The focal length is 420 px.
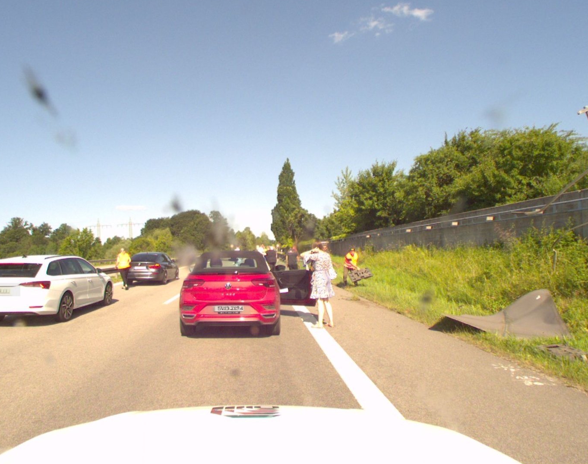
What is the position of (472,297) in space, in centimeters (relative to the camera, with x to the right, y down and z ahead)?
(473, 178, 1210)

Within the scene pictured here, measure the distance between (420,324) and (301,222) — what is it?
47.7 m

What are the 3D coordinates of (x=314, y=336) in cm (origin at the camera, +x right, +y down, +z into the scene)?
(29, 178, 724)

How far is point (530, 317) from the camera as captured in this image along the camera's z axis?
358 inches

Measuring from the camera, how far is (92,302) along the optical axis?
9.96 metres

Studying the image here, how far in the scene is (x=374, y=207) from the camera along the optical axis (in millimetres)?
30847

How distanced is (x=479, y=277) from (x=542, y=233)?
1967 millimetres

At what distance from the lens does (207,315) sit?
22.1 feet

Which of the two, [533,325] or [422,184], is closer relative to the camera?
[533,325]

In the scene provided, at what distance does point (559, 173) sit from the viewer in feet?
56.1

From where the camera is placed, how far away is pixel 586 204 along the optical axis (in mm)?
11837

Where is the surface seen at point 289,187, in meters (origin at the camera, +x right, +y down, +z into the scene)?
(-1.10, -6.70, 65.14)

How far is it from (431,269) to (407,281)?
1.47 metres

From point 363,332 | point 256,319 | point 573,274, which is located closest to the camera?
point 256,319

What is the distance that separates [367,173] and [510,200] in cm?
1452

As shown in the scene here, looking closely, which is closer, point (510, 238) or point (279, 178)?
point (510, 238)

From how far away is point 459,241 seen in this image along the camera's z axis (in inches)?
717

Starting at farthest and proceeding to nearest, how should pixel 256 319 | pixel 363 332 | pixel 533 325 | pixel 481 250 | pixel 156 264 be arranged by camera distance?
pixel 156 264
pixel 481 250
pixel 533 325
pixel 363 332
pixel 256 319

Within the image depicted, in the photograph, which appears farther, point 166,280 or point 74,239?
point 74,239

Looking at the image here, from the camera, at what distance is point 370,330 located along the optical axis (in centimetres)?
794

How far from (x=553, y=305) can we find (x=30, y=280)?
10.6 metres

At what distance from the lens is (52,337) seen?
698 cm

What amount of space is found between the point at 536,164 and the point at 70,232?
68430 mm
